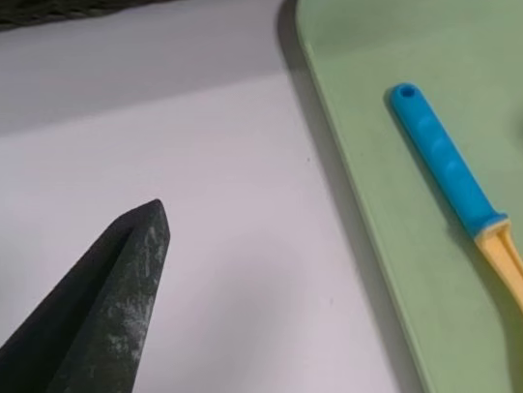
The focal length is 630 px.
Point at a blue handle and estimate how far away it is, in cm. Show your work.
Pixel: (479, 217)
Edge pixels: (394, 88), (488, 227)
Span in pixels = sqrt((488 - 394)^2 + (227 - 88)^2) = 168 px
Physical span: about 7.4 cm
Distance = focal length * physical span / span in pixels = 630 * 7.4 / 168 = 27.8 cm
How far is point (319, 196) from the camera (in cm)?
26.4
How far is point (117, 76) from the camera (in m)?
0.270
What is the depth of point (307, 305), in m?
0.248
